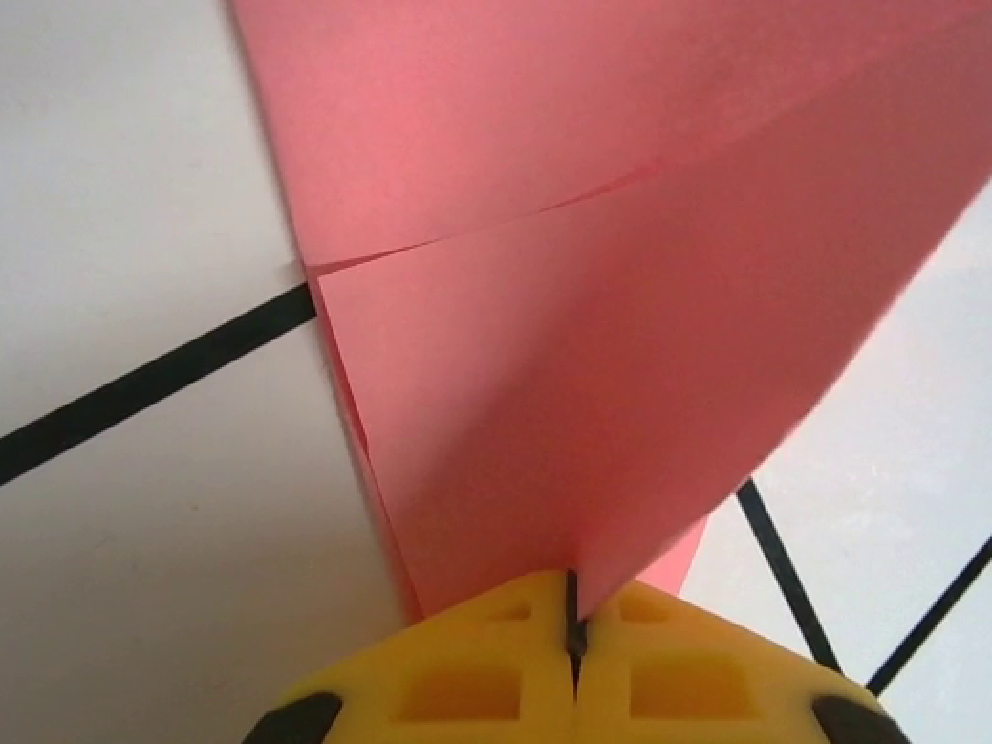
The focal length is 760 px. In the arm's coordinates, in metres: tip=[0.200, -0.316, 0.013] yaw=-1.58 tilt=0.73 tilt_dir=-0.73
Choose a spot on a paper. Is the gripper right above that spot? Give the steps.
Paper: at (627, 255)
Where the gripper would land: (554, 599)
Gap right in the picture ≈ 0.010 m
Gap up in the picture ≈ 0.045 m
Picture right, in the arm's axes = (cos(yaw), sin(yaw)) = (cos(-1.58), sin(-1.58)) = (-0.009, -1.000)
Picture up, in the arm's axes = (-sin(yaw), cos(yaw)) = (1.000, -0.009)
Move = gap right · picture right + gap up · picture up = 0.010 · (-0.009, -1.000) + 0.045 · (1.000, -0.009) = (0.045, -0.010) m
Target = tip + move = (0.200, -0.316) + (0.045, -0.010) = (0.245, -0.326) m
Distance to move = √(0.045² + (-0.010)²) = 0.046 m
Lined up (within 0.02 m)? 0.046 ≥ 0.02, so no
